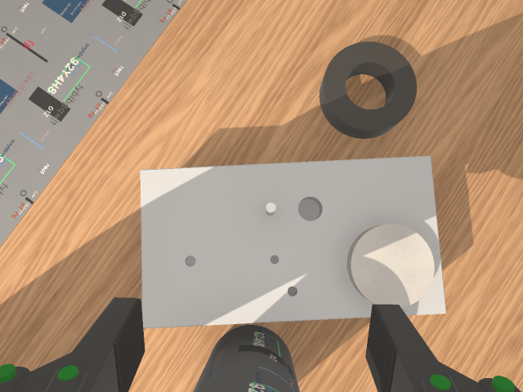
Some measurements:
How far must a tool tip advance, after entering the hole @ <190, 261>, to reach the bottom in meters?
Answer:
0.004m
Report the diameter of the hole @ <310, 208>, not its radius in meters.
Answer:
0.013m
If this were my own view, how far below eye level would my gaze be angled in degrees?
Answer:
83°
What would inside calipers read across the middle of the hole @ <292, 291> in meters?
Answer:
0.005m
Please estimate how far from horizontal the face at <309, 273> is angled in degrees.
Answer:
0°
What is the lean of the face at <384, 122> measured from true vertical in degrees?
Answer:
90°
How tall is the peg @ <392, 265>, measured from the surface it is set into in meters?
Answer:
0.009m
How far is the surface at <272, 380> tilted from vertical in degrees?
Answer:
0°
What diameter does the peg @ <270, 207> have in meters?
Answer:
0.005m
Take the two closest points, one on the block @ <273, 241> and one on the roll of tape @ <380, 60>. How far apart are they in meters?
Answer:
0.024m
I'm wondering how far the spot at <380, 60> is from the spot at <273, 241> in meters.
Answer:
0.141m
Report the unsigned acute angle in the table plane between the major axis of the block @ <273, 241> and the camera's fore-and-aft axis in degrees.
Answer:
89°
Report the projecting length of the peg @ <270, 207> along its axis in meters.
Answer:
0.024m
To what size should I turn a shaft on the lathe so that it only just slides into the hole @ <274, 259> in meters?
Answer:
0.005m
